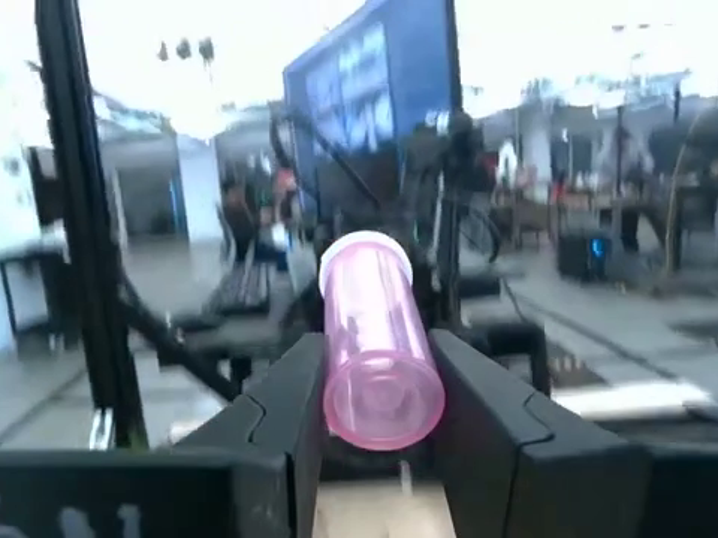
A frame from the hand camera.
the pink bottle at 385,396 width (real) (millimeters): 21
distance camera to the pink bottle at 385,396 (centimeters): 8.9
